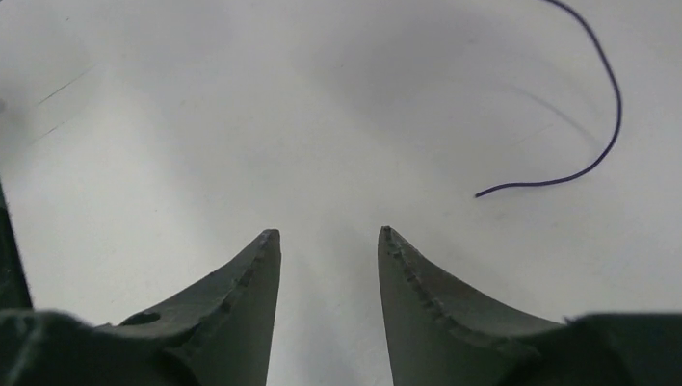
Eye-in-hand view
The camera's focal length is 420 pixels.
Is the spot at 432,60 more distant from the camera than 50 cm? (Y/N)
N.
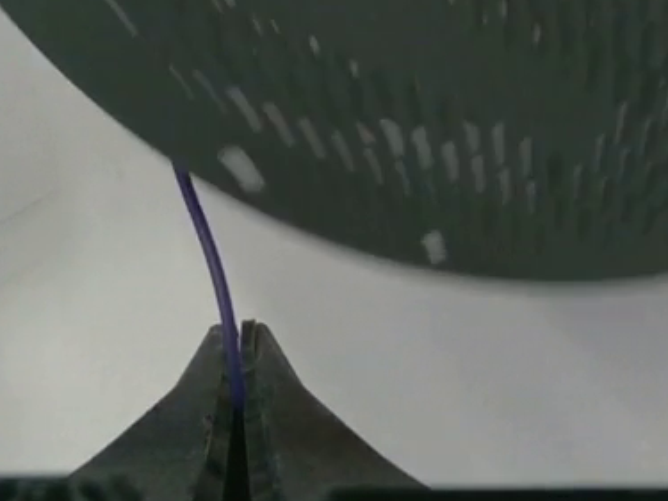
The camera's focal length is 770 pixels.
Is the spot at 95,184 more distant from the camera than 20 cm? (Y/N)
Y.
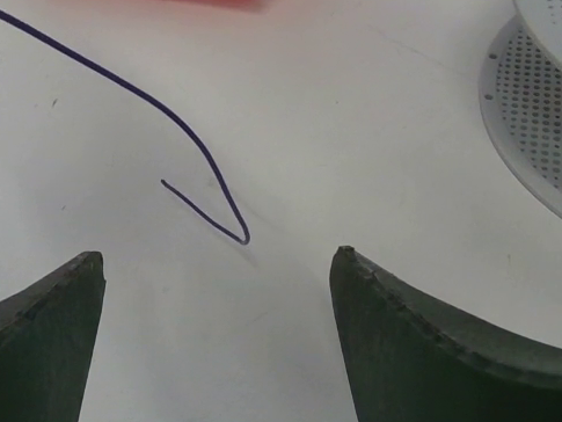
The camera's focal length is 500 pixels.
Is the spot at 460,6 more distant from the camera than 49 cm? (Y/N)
N.
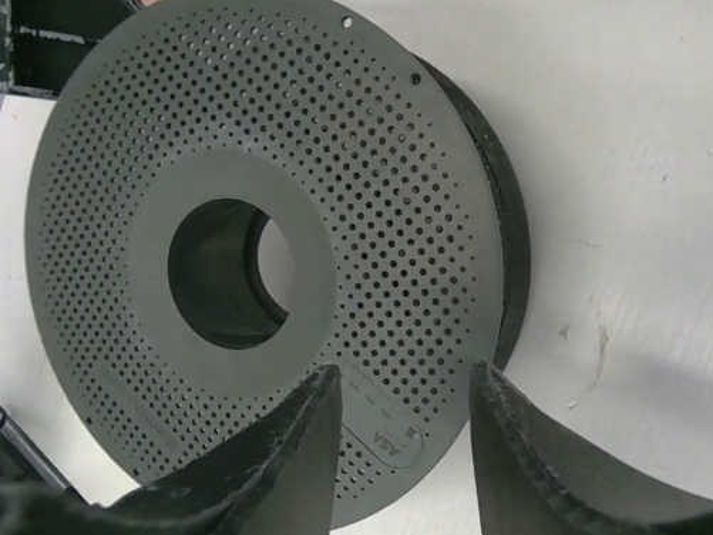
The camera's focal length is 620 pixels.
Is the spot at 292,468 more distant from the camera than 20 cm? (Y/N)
N.
